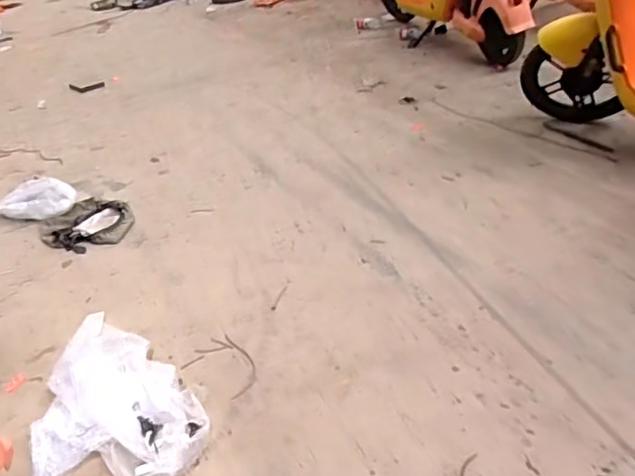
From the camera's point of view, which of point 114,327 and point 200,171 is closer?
point 114,327

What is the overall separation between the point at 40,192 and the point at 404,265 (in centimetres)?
125.4

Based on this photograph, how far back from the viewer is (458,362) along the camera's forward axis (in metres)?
1.240

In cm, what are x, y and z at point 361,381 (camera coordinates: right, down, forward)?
(8.3, 29.8, 118.9)

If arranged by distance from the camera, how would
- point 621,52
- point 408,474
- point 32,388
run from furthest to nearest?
point 621,52
point 32,388
point 408,474

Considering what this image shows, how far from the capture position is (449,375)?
1.206m

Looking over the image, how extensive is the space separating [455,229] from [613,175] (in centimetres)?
62.8

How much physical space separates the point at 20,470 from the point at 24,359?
326 mm

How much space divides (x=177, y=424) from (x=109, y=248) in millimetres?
777

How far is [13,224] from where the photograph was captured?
5.948 feet

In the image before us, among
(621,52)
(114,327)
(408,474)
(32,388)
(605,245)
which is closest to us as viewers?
(408,474)

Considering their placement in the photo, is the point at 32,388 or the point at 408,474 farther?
the point at 32,388

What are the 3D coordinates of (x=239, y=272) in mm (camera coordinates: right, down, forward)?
(-221, 97, 1520)

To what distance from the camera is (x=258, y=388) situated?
46.50 inches

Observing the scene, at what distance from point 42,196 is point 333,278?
107.4cm

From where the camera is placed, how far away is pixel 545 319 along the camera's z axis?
4.481 feet

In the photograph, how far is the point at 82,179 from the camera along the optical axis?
2113 mm

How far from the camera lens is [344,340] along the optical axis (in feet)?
4.233

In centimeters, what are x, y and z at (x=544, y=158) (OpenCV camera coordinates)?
(78.5, -28.7, 210.9)

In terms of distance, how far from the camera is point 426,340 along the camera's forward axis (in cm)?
129.2

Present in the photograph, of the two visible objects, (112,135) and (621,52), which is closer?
(621,52)

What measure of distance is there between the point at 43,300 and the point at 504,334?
1.154m

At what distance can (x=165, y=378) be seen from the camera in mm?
1171
